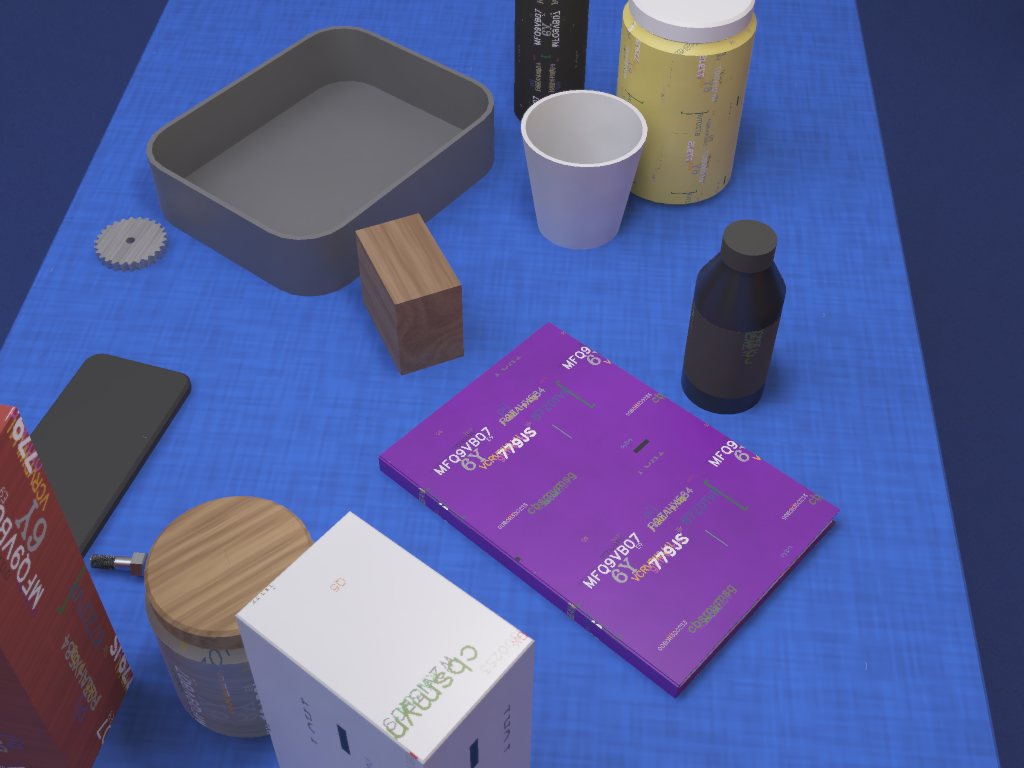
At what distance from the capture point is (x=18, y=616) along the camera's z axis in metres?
0.53

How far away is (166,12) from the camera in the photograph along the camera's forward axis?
1072 mm

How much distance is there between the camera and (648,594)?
675 millimetres

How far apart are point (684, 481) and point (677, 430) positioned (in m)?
0.04

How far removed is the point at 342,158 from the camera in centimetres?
93.7

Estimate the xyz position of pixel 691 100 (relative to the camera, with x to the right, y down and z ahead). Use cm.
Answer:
(11.8, -18.6, 83.4)

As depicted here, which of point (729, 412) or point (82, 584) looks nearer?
point (82, 584)

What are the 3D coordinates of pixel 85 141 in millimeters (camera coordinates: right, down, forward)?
(-711, -404, 2115)

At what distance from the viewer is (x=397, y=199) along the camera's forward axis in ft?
2.79

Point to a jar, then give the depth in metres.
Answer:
(207, 598), 0.573 metres

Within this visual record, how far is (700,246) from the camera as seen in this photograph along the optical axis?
0.88m

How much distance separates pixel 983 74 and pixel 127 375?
1905 mm

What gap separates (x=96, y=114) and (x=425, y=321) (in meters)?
1.60

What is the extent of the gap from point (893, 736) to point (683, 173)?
0.41 m

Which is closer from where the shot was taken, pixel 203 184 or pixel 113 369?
pixel 113 369

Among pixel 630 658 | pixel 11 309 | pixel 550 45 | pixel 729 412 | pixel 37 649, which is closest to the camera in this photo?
pixel 37 649

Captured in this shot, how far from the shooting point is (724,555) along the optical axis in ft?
2.27

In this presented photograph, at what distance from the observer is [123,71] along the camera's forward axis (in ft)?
7.38

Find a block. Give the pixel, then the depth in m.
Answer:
(411,293), 0.756 m
